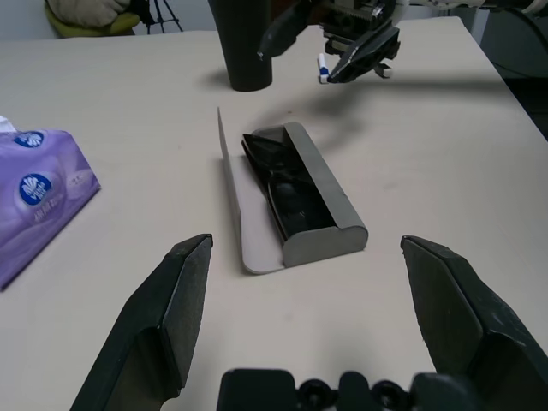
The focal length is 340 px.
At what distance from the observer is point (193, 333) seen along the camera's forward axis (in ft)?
0.308

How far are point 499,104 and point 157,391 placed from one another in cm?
40.8

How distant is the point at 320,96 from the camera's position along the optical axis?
41.8cm

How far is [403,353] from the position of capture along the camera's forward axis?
169mm

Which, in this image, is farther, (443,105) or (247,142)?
(443,105)

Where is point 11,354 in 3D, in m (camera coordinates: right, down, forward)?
(-0.153, 0.086, 0.193)

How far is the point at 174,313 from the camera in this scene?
0.081 meters

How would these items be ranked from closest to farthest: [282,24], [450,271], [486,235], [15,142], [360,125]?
[450,271], [486,235], [15,142], [282,24], [360,125]

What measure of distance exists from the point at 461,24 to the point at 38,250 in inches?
27.32

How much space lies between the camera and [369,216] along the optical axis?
9.74 inches

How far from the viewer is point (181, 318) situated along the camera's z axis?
86 mm

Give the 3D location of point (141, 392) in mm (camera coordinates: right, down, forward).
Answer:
(-28, 40, 71)

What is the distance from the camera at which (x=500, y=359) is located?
7.2 centimetres

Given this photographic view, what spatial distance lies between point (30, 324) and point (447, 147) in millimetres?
347

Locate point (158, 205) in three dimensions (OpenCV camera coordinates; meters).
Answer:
(-0.098, -0.001, 0.286)

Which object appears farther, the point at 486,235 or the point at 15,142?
the point at 15,142

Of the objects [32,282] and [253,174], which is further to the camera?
[253,174]

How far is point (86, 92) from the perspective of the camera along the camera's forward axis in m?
0.526

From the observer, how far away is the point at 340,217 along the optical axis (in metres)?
0.212

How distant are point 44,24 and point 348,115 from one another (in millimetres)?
1763

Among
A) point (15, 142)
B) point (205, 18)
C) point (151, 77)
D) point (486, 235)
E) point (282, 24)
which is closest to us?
point (486, 235)

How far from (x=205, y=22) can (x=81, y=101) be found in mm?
1982

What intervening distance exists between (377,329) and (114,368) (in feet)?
0.489
